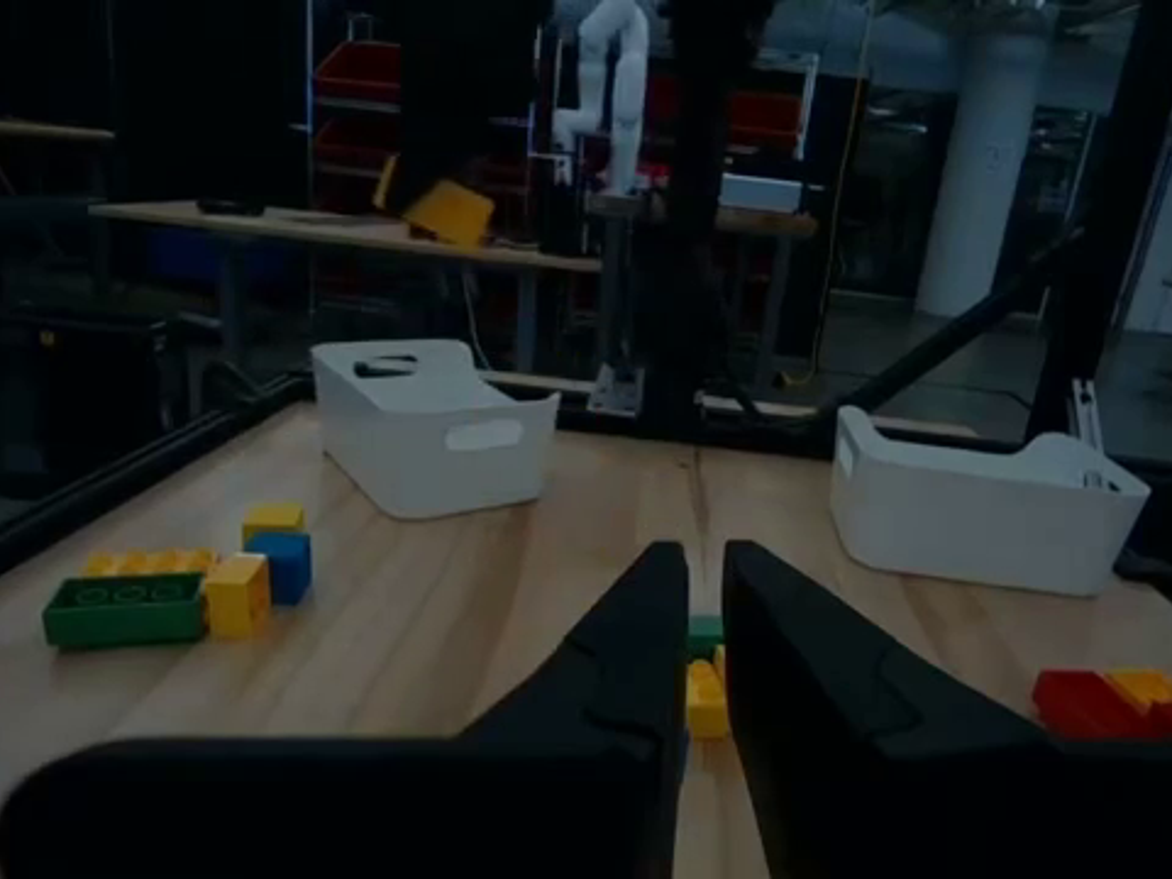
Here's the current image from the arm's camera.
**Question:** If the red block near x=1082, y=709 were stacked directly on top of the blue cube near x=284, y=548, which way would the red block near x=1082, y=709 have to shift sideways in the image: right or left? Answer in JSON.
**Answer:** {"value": "left"}

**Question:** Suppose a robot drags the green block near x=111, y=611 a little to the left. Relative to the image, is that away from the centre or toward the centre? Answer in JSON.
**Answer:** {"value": "away from the centre"}

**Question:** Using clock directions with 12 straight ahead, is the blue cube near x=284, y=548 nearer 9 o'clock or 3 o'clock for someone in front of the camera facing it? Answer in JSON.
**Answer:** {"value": "3 o'clock"}

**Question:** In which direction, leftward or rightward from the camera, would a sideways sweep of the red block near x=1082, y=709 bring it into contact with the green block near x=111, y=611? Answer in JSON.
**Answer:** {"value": "leftward"}

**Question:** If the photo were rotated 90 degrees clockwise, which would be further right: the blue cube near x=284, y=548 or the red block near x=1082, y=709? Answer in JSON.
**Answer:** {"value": "the blue cube"}

